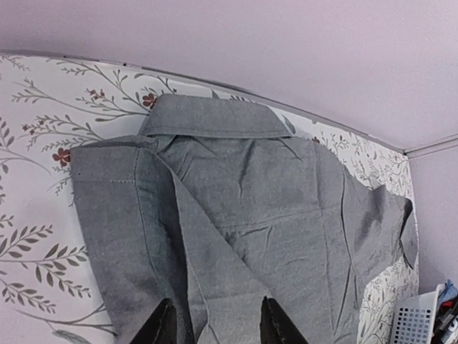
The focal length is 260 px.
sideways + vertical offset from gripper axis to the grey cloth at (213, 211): left 5 millimeters, then down 36 millimeters
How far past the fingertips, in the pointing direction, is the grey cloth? approximately 128 millimeters
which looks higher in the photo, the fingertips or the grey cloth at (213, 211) the grey cloth at (213, 211)
